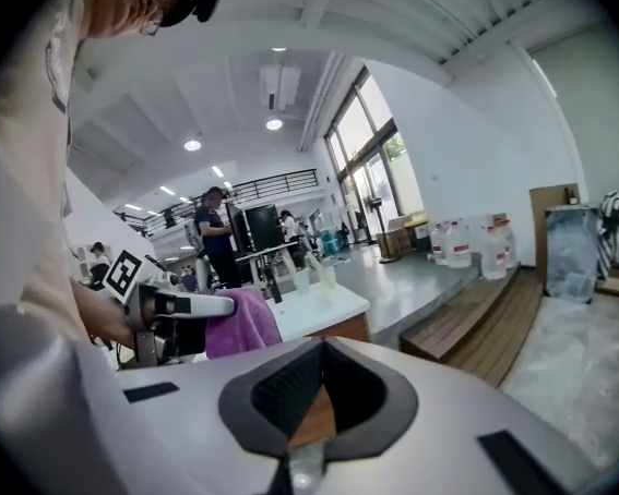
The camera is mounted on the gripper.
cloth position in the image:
[243, 322]
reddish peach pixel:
not in frame
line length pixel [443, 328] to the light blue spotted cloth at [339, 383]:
not in the image
